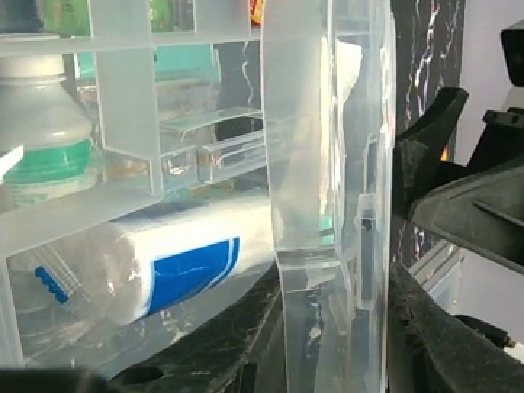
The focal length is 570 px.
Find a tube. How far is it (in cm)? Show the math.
Position in the image: (185, 255)
Edges: (141, 210), (179, 302)
Size in pixels = sqrt((179 - 141)**2 + (302 - 210)**2) = 100 px
Real size ~ 3.5 cm
Distance from the camera = focal length * real size / size in pixels = 570 * 3.5 / 100 = 19.9 cm
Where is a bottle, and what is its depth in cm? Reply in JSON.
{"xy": [32, 139], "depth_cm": 14.3}
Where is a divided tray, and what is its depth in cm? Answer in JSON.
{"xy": [128, 100], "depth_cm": 16.7}
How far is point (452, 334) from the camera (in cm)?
8.9
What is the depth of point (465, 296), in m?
0.935
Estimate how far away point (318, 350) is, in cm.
12.4
